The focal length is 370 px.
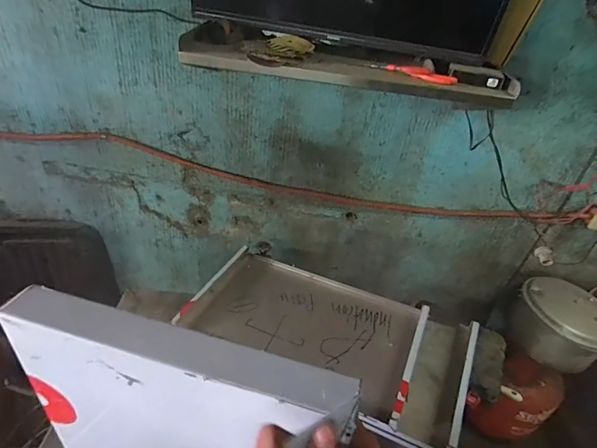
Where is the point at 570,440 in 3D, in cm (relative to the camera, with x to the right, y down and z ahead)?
(98.9, 79.0, 133.1)

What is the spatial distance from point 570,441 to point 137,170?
1865mm

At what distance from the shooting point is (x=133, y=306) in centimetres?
93.7

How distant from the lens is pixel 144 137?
1242 mm

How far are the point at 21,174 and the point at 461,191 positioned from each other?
5.345 feet

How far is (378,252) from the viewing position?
1.391 metres

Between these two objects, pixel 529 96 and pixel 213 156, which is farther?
pixel 213 156

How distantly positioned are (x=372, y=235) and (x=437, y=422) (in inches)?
30.91

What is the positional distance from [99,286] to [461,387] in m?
1.546

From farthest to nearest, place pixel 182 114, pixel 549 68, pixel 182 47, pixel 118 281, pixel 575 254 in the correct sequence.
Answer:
pixel 118 281, pixel 575 254, pixel 182 114, pixel 549 68, pixel 182 47

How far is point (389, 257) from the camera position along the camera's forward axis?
1395mm

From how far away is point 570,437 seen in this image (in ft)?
4.356

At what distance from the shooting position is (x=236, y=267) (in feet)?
3.210

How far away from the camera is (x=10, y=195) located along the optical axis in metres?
1.465

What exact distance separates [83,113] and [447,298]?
146.9 cm

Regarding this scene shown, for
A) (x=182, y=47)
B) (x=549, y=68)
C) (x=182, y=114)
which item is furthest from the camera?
(x=182, y=114)

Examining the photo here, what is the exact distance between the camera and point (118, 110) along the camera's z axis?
1.211m

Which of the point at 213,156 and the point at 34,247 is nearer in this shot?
the point at 213,156

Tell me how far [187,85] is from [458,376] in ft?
3.516

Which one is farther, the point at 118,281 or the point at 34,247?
the point at 118,281

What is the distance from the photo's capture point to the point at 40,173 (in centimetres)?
138.7

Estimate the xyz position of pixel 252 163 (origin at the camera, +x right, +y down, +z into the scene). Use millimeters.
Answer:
(-161, -210, 1278)

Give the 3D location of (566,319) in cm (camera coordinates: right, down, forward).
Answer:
(84.5, 30.1, 115.4)
